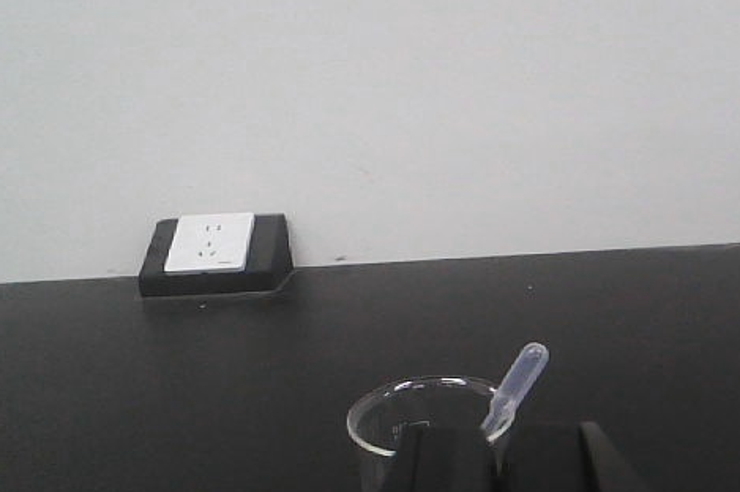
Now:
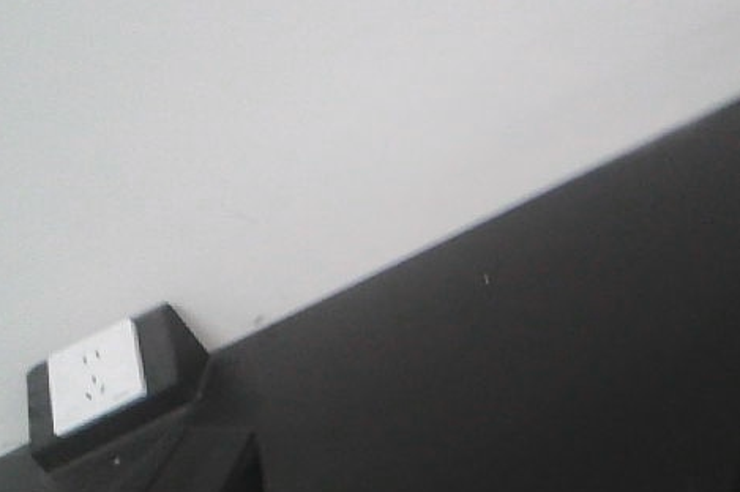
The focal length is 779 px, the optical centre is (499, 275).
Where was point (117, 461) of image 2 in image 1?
[203, 306]
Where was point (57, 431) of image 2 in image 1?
[166, 269]
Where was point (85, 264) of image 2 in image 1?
[241, 160]
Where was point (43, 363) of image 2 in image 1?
[174, 219]
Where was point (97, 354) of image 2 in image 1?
[218, 227]
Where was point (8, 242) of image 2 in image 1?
[196, 121]
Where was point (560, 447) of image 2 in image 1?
[549, 383]
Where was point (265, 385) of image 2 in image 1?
[335, 296]
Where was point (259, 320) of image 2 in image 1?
[341, 258]
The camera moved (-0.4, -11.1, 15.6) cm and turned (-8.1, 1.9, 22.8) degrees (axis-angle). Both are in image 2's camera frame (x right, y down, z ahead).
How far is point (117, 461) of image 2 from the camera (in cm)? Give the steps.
In image 1: (203, 306)
Lens distortion: small
Without the rotation = (203, 306) rotated by (8.1, -1.9, -22.8) degrees = (190, 317)
Shift in y = 317 − 461 = -144 px
Pixels from centre = 317 − 275 = 42 px
Depth = (focal length × move down − pixels from centre × move ahead) ÷ shift = (779 × (-11.1) − 42 × 15.6) ÷ (-144) = (-8646.9 − 655.2) ÷ (-144) = -9302.1 ÷ (-144) = 64.6 cm
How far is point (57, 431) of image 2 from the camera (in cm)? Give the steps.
In image 1: (166, 269)
Lens distortion: small
Without the rotation = (166, 269) rotated by (8.1, -1.9, -22.8) degrees = (138, 297)
Shift in y = 297 − 431 = -134 px
Pixels from centre = 297 − 275 = 22 px
Depth = (focal length × move down − pixels from centre × move ahead) ÷ shift = (779 × (-11.1) − 22 × 15.6) ÷ (-134) = (-8646.9 − 343.2) ÷ (-134) = -8990.1 ÷ (-134) = 67.1 cm
